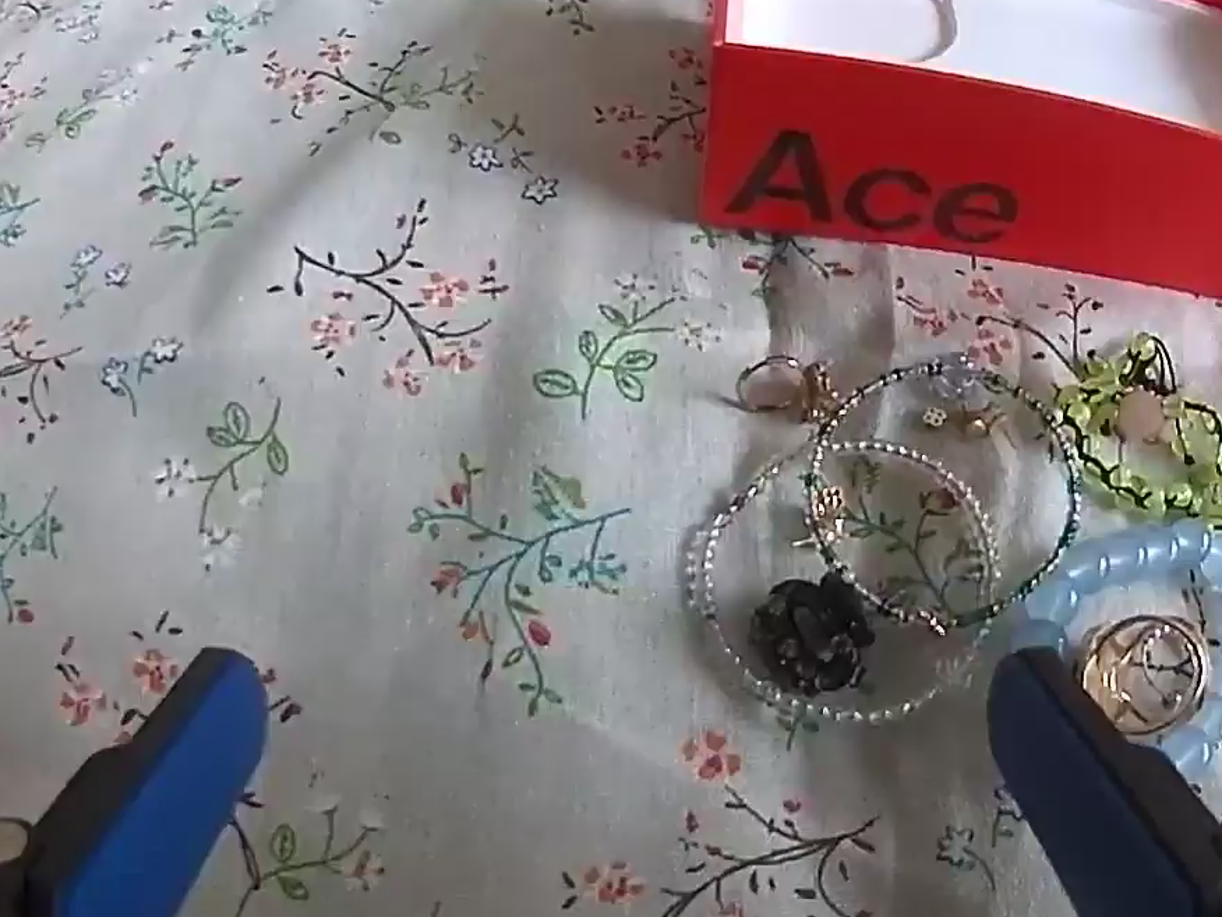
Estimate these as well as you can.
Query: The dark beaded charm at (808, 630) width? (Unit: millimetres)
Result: 24 mm
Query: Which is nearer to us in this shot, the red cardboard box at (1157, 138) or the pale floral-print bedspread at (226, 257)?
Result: the red cardboard box
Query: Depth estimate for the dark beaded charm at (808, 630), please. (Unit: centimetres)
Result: 16.0 cm
